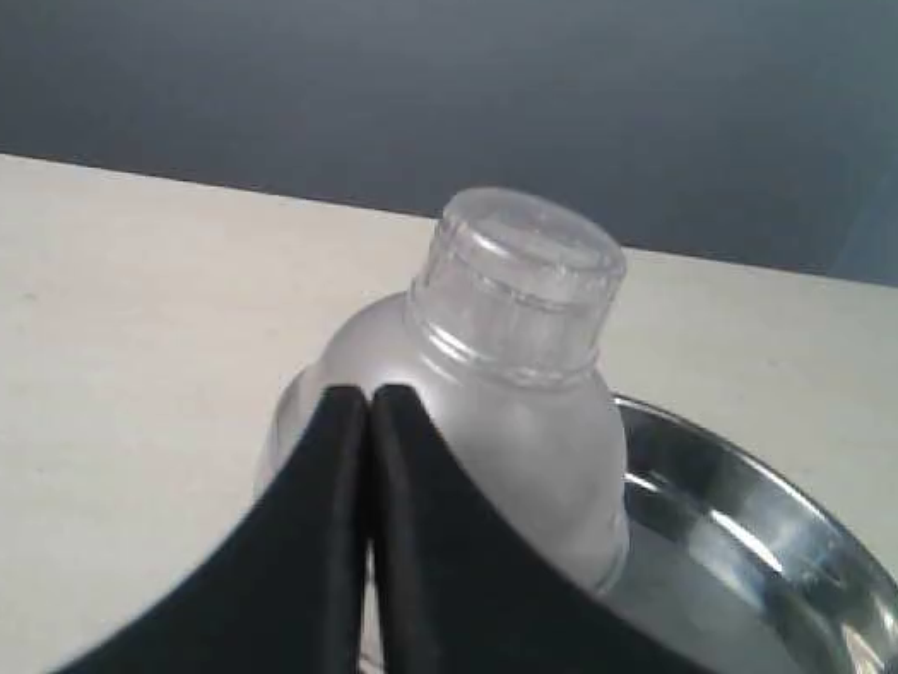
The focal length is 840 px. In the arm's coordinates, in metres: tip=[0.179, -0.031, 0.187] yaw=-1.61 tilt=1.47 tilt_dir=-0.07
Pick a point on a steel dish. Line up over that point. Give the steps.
Steel dish: pixel (773, 539)
Spot straight below the gripper: below the picture
Gap right in the picture: about 0.281 m
Gap up in the picture: about 0.232 m
Picture right, in the arm's axes = (cos(yaw), sin(yaw)) = (cos(-1.61), sin(-1.61)) = (-0.039, -0.999)
Picture up, in the arm's axes = (-sin(yaw), cos(yaw)) = (0.999, -0.039)
Move = gap right * picture right + gap up * picture up = 0.281 * (-0.039, -0.999) + 0.232 * (0.999, -0.039) = (0.221, -0.290) m
New position = tip + move = (0.179, -0.031) + (0.221, -0.290) = (0.400, -0.321) m
Distance to move = sqrt(0.221^2 + (-0.290)^2) = 0.365 m
Lined up already (within 0.02 m)? 0.365 >= 0.02, so no
